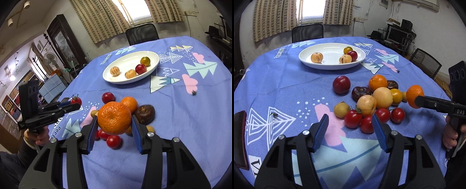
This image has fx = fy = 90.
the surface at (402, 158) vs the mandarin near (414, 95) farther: mandarin near (414, 95)
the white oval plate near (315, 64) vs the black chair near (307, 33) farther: black chair
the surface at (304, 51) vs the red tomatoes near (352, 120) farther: surface at (304, 51)
